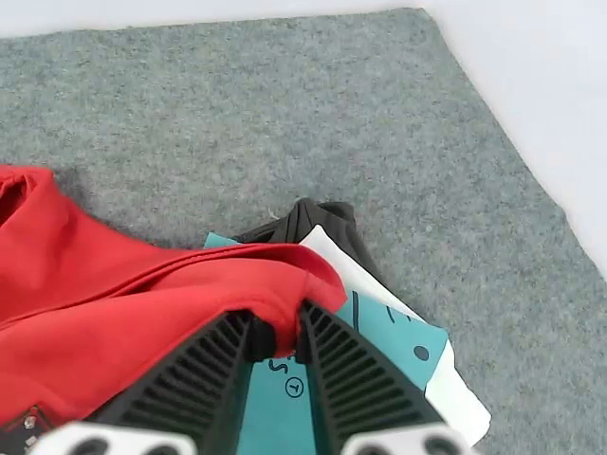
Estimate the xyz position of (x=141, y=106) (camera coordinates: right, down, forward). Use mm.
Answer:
(-132, -99, 364)

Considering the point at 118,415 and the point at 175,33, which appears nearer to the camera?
the point at 118,415

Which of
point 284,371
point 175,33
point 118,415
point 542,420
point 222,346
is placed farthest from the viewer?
point 175,33

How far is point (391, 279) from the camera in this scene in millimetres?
343

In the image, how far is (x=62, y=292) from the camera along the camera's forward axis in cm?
23.6

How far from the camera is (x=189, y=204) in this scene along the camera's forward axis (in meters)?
0.34

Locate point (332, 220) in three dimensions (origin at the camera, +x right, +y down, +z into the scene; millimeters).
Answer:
(24, -3, 315)

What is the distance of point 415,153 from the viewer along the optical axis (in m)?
0.40

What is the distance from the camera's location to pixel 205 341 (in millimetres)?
108

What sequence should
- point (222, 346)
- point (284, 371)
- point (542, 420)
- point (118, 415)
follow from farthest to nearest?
point (542, 420) > point (284, 371) > point (222, 346) > point (118, 415)

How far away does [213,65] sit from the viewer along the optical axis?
1.296 ft

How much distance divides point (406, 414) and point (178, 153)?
309 millimetres

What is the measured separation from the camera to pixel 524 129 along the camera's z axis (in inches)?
17.23

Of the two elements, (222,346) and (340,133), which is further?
(340,133)

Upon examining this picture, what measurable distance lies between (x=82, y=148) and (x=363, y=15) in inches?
12.33

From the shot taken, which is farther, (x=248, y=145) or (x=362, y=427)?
(x=248, y=145)

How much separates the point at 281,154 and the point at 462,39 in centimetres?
26.7

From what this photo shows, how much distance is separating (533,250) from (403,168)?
0.13 metres

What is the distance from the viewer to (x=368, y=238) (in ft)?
1.16

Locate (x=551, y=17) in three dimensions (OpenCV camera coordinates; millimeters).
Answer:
(236, -194, 403)

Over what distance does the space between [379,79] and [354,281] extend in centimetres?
23.4

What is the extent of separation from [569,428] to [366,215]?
8.65 inches

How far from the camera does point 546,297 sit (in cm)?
36.3
